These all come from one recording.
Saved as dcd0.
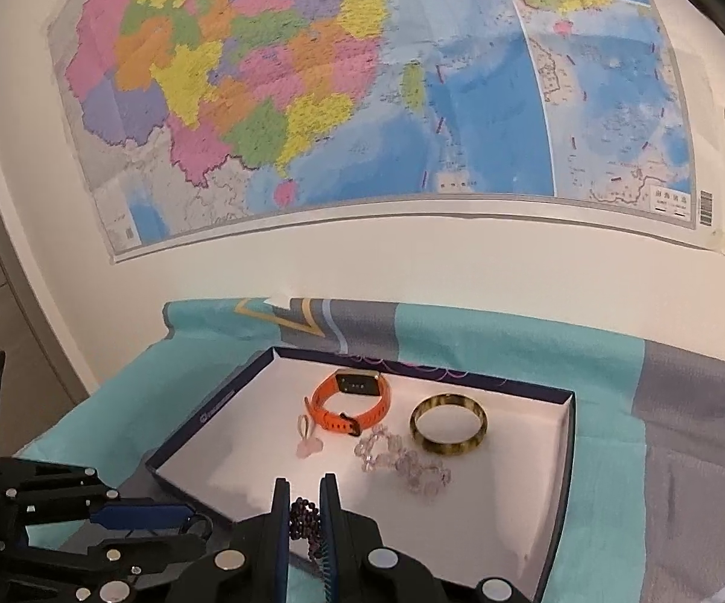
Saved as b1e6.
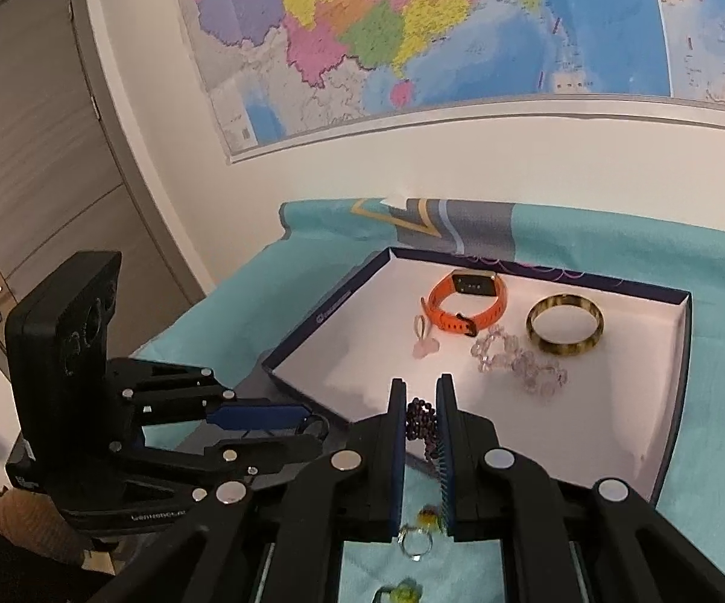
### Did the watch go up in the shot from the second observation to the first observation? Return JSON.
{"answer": "no"}

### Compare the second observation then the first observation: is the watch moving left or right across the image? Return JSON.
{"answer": "left"}

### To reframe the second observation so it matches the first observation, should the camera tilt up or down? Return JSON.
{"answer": "up"}

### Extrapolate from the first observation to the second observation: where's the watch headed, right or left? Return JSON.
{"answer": "right"}

